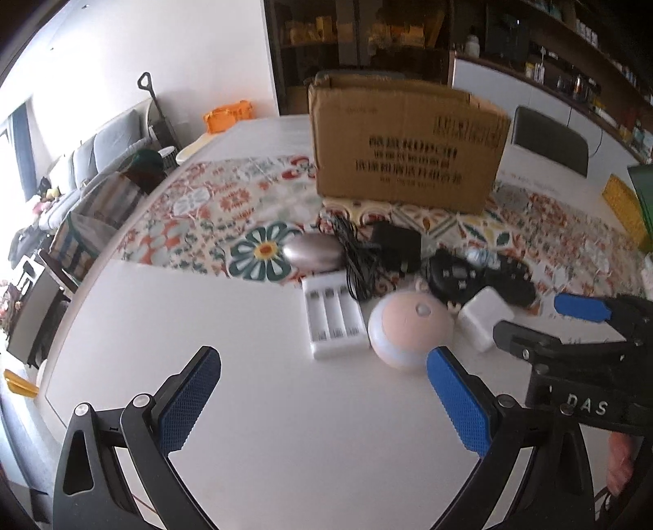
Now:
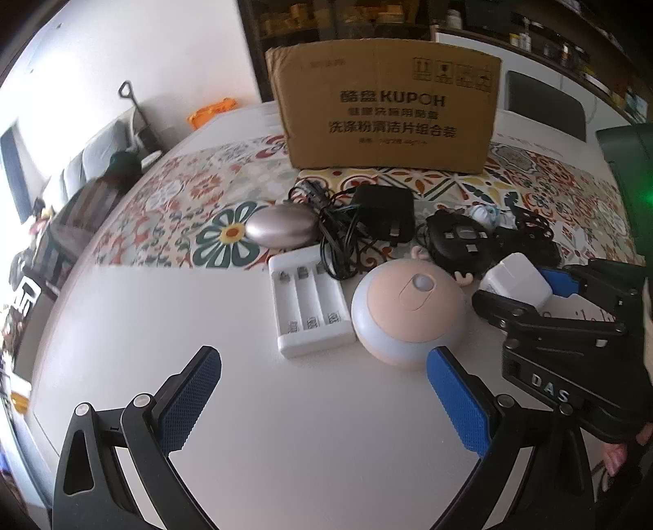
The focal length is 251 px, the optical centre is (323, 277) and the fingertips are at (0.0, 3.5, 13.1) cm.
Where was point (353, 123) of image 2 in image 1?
[376, 164]
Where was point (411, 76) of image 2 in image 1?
[431, 129]
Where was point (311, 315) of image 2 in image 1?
[336, 327]
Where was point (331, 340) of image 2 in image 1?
[351, 347]
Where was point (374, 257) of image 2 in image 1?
[385, 284]
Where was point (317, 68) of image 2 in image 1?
[352, 113]
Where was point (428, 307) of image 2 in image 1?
[426, 328]
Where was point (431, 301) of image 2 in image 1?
[428, 324]
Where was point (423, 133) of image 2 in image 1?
[434, 178]
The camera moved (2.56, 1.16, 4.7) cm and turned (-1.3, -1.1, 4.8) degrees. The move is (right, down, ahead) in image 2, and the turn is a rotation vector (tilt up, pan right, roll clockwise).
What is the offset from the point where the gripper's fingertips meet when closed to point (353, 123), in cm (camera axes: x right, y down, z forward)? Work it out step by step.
Same point in image 1: (376, 164)
Lens distortion: too large to triangulate
Estimated depth ≈ 21.5 cm
Right of the camera ≈ 3.0 cm
Down from the camera ≈ -15.3 cm
Offset = (right, down, depth) - fingertips = (3.0, -15.3, 21.5) - (0.0, 3.5, 13.1) = (3.0, -18.8, 8.4) cm
Between the fingers? no
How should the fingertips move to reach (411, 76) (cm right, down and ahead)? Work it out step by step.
Same point in image 1: (431, 129)
Lens distortion: too large to triangulate
Estimated depth ≈ 16.0 cm
Right of the camera ≈ 7.8 cm
Down from the camera ≈ -18.0 cm
Offset = (right, down, depth) - fingertips = (7.8, -18.0, 16.0) - (0.0, 3.5, 13.1) = (7.8, -21.5, 2.9) cm
Between the fingers? no
